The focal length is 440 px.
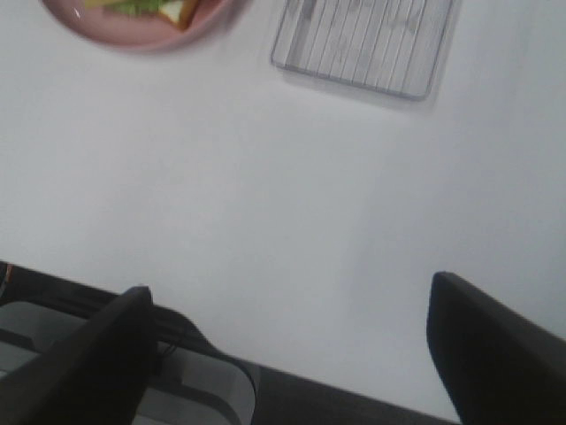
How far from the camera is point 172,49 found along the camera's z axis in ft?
1.367

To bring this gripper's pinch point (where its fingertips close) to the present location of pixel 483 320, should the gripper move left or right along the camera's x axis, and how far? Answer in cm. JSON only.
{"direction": "right", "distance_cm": 4.1}

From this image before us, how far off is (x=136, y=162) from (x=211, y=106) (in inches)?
3.37

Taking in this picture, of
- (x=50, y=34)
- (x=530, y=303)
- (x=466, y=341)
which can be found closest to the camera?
(x=466, y=341)

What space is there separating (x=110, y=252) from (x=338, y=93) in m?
0.250

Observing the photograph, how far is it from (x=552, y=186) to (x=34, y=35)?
0.491 meters

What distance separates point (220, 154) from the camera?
1.320ft

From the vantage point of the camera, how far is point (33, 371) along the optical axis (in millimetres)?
78

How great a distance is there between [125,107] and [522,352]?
0.399m

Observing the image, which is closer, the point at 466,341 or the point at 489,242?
the point at 466,341

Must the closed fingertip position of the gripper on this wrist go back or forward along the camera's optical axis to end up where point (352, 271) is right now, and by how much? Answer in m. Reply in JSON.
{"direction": "forward", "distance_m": 0.263}

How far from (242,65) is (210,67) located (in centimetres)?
3.1

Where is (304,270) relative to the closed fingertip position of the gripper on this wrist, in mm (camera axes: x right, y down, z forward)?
(19, 34, 266)

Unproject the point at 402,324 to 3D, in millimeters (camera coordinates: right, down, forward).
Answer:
(102, 109, 376)

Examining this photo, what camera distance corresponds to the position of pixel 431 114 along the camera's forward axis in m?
0.397

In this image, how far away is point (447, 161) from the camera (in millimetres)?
391

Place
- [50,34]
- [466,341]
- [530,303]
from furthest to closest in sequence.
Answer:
[50,34] → [530,303] → [466,341]

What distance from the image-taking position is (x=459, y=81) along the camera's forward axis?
399 mm

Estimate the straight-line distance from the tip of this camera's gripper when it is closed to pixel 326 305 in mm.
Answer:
271

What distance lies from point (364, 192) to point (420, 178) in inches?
1.98

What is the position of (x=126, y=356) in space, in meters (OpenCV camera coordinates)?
(-0.035, 0.036, 0.101)

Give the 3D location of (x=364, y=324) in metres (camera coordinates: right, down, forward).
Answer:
(0.070, 0.109, 0.378)

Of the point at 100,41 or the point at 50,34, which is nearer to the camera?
the point at 100,41

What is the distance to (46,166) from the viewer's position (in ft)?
1.346

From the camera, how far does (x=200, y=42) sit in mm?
416

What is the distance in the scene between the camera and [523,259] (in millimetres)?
378
